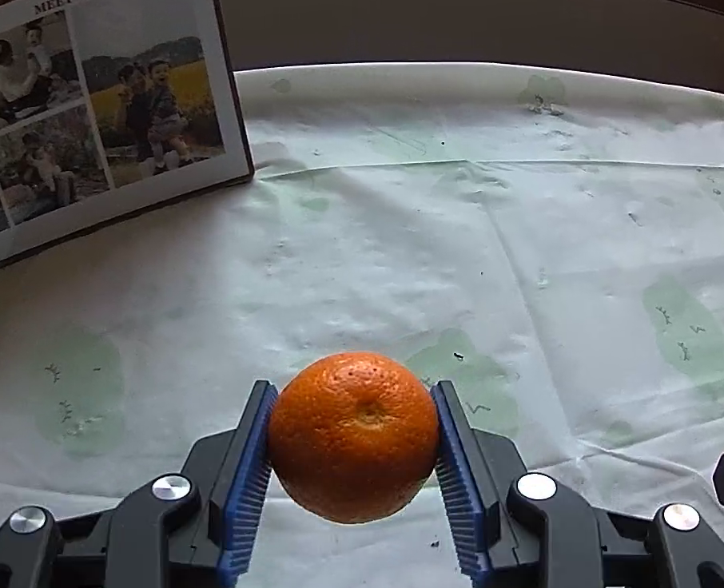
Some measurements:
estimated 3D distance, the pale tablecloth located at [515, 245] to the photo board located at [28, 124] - 0.266 metres
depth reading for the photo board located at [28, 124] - 0.209 metres
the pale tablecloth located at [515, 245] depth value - 0.237 metres
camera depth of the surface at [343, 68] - 0.334 metres
